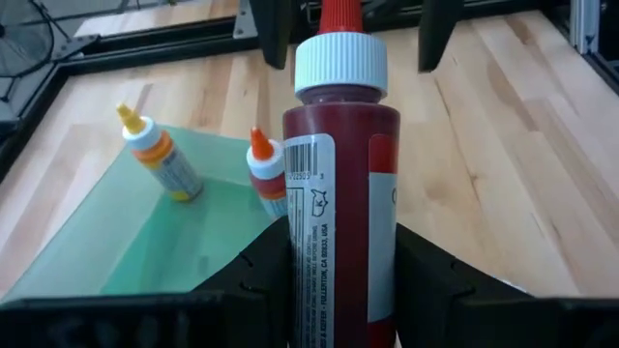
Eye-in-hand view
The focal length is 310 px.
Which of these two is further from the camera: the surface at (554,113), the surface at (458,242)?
the surface at (554,113)
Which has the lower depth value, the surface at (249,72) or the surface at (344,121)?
the surface at (344,121)
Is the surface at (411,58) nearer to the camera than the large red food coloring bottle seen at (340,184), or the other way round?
the large red food coloring bottle seen at (340,184)
